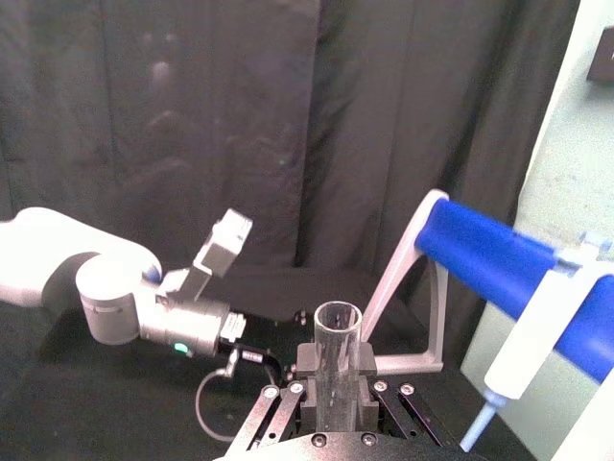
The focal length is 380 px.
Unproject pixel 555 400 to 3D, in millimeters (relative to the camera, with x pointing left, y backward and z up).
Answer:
(-516, -774, -351)

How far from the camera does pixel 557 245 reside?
0.78m

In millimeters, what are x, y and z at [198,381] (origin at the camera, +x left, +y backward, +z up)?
(142, -494, -198)

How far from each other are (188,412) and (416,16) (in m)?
0.77

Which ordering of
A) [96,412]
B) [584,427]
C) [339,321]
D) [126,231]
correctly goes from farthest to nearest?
1. [126,231]
2. [96,412]
3. [584,427]
4. [339,321]

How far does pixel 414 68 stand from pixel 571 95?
1.053 feet

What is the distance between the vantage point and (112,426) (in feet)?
1.35

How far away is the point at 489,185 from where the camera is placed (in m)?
0.86

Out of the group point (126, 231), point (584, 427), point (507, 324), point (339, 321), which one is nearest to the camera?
point (339, 321)

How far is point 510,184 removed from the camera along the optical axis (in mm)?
850

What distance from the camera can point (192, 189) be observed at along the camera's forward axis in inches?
31.68

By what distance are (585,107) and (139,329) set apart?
86.3 centimetres

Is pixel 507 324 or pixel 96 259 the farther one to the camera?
pixel 507 324

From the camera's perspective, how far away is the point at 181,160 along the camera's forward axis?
779mm

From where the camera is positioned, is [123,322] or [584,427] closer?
[584,427]

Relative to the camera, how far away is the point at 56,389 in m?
0.45

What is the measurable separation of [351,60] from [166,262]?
0.59 metres

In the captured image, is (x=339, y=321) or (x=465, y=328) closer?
(x=339, y=321)

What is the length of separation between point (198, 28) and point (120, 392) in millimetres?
617

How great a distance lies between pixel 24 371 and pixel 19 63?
55.3cm

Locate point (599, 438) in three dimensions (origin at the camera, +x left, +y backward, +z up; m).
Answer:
(-0.189, -0.243, -0.134)

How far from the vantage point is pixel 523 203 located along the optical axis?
0.87m

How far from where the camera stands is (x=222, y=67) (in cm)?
72.0
